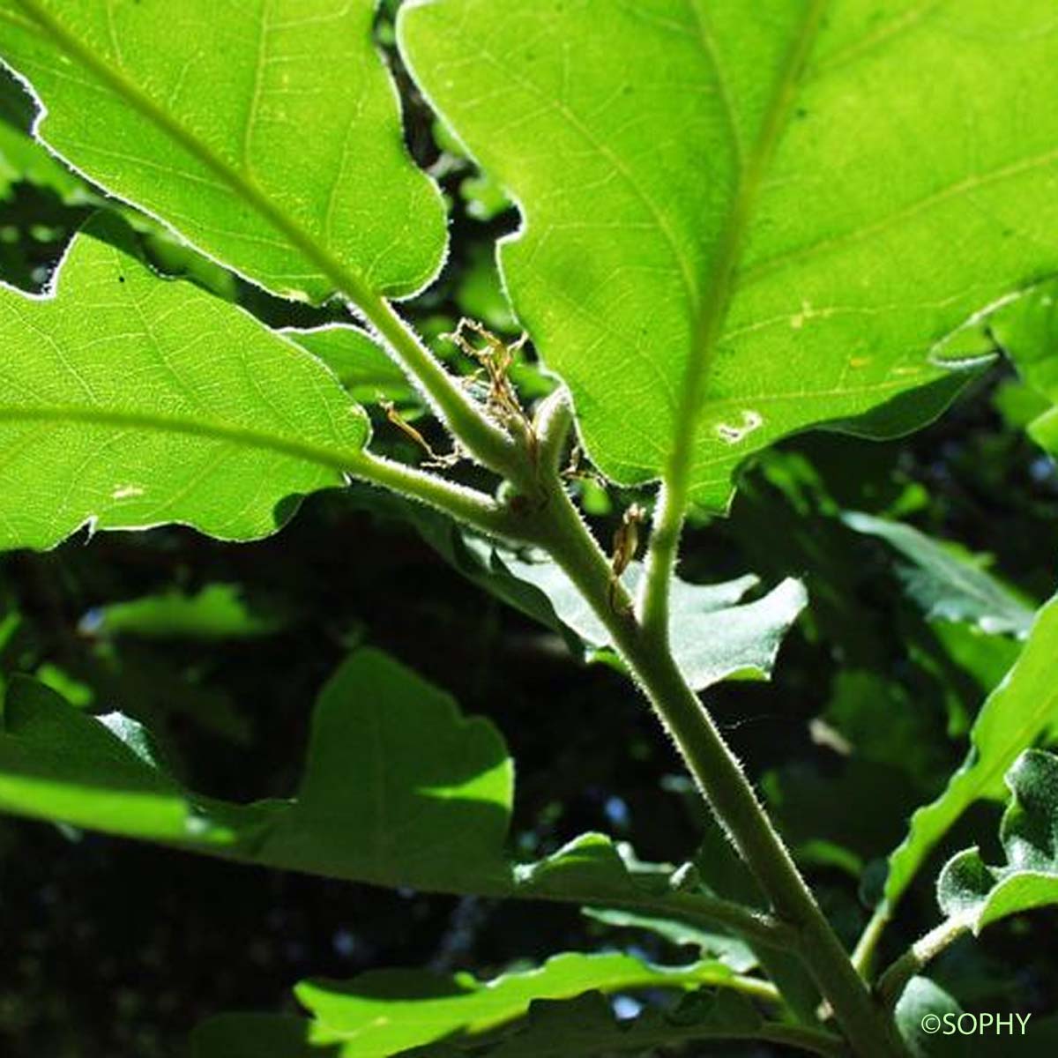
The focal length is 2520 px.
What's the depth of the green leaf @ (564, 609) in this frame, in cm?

Roughly 22.1 cm from the viewpoint.

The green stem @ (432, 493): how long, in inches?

Looks like 0.5 in.

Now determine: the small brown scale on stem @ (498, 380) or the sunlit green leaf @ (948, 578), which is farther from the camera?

I'd go with the sunlit green leaf.

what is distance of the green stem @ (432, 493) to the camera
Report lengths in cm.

The camera is 18.8 cm from the green stem @ (432, 493).

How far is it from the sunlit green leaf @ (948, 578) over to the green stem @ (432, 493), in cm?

Somewhere around 9.8 cm.

